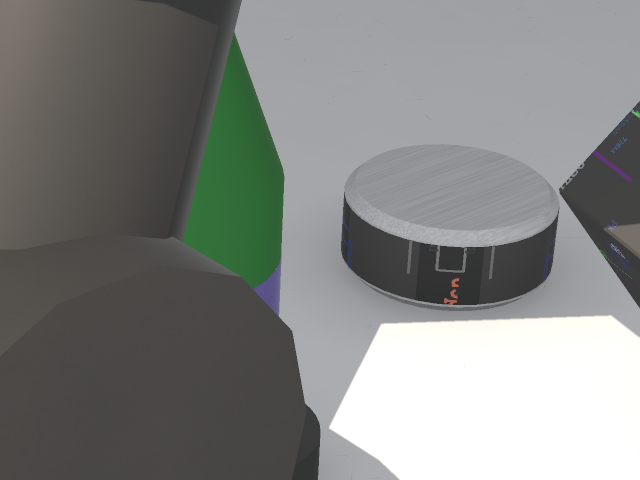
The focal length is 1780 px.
### the can at (x=449, y=227) or the spot at (x=269, y=83) nearer to camera
Answer in a sentence.
Looking at the can at (x=449, y=227) and the spot at (x=269, y=83), the camera sits closer to the can at (x=449, y=227).

### Is the spot at (x=630, y=133) further away from the camera than the spot at (x=413, y=191)?
No

### Could you work out the distance between the can at (x=449, y=227) and the spot at (x=269, y=83)? Roughly is fine. Answer in a sentence.
The direct distance between the can at (x=449, y=227) and the spot at (x=269, y=83) works out to 23cm.

### Is the spot at (x=450, y=295) further away from the camera than the spot at (x=196, y=111)?
Yes

### what depth is the spot at (x=443, y=284) at
Roughly is fine. Answer in a sentence.
The camera is separated from the spot at (x=443, y=284) by 67cm.

### What's the distance to the spot at (x=298, y=206) from the camera position? Roughly is fine. Answer in a sentence.
The distance from the camera to the spot at (x=298, y=206) is 76cm.

### Can you measure the spot at (x=413, y=191) to the spot at (x=450, y=295)? Roughly is fine. Tell me briefly.
Straight-line distance, the spot at (x=413, y=191) to the spot at (x=450, y=295): 5cm.

